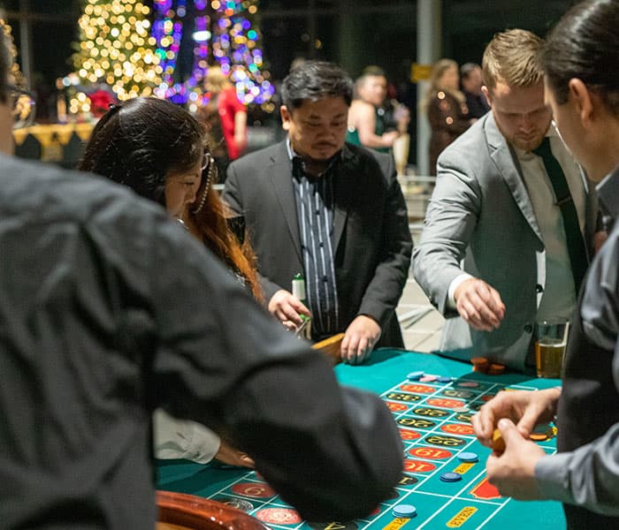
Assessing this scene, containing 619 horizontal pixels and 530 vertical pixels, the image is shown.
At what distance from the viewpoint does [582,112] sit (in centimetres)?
132

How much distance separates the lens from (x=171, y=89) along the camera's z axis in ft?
45.7

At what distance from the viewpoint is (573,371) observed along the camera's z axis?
1334 mm

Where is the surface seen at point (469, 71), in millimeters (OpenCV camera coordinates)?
(1915, -2329, 11141)

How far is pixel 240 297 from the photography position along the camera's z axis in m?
0.86

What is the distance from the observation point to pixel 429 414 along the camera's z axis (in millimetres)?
2508

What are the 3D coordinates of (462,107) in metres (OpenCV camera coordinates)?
(1.61, -1.66, 9.74)

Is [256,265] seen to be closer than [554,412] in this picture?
No

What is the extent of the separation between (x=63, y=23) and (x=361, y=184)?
56.0 ft

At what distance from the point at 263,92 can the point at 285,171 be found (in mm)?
12510

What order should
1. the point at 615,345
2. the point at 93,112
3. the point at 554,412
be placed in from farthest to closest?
the point at 93,112
the point at 554,412
the point at 615,345

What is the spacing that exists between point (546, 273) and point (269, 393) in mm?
2203

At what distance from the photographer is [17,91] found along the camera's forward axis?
6.02ft

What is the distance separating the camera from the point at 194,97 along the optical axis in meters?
13.8

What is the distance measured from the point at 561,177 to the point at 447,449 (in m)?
1.07

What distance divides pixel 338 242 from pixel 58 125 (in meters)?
8.64

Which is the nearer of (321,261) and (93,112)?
(321,261)

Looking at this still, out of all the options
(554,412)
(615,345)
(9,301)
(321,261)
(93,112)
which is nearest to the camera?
(9,301)

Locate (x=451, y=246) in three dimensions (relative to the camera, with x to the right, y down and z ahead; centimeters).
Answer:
(43, -6, 281)

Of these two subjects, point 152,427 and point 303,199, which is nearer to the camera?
point 152,427

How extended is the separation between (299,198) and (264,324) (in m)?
2.66

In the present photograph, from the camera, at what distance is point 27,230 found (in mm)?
789

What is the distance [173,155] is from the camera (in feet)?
7.00
